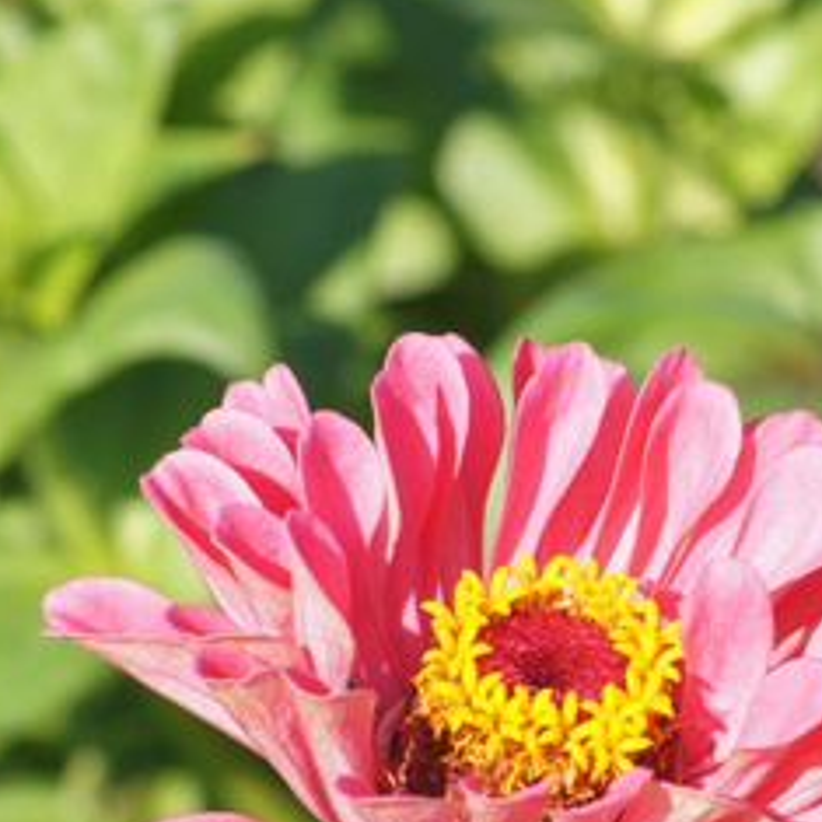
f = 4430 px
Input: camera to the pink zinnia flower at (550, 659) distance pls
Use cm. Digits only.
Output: 32.8
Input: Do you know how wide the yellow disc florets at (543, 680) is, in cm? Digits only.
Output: 2.1
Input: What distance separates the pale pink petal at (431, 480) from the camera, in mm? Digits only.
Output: 325
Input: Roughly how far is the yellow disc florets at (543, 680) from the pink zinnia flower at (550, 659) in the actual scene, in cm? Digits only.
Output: 0.2
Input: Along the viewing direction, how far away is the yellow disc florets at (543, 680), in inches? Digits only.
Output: 13.0
